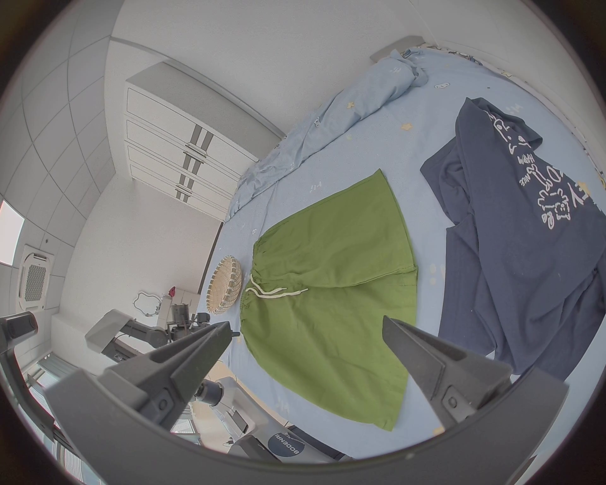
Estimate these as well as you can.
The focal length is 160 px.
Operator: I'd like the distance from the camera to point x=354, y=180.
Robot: 41.1 centimeters
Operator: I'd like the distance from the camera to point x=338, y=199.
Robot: 42.6 centimeters
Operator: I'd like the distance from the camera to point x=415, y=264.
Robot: 21.9 centimeters
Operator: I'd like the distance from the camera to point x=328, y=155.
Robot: 56.0 centimeters
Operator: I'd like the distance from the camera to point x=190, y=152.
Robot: 129.1 centimeters
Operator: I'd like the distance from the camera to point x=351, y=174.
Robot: 43.0 centimeters
